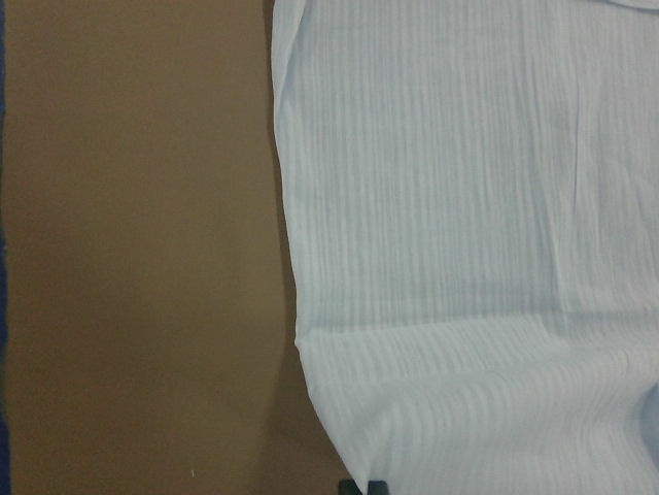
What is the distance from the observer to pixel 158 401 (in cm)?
24.0

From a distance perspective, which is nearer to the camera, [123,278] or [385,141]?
[123,278]

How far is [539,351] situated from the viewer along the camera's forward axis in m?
0.257

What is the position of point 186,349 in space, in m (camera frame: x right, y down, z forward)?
(-0.073, 0.050, 0.244)

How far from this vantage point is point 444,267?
0.261 metres

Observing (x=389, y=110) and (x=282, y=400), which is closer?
(x=282, y=400)

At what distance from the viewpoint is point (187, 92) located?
0.258 m

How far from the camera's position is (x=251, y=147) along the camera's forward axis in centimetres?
25.8

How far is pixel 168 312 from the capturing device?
24.5 centimetres

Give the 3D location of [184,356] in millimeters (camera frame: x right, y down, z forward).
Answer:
(-74, 54, 244)

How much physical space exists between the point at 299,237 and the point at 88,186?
11.2 centimetres

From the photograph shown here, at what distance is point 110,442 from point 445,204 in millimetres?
212

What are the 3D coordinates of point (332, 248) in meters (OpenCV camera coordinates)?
(0.001, -0.001, 0.255)

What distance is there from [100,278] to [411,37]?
8.42 inches

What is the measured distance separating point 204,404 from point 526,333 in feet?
0.573

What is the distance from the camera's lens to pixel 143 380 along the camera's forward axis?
241 millimetres

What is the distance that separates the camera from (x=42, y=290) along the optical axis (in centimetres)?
24.0

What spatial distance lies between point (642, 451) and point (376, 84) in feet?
0.819

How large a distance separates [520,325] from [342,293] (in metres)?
0.099

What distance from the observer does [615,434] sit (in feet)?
0.845
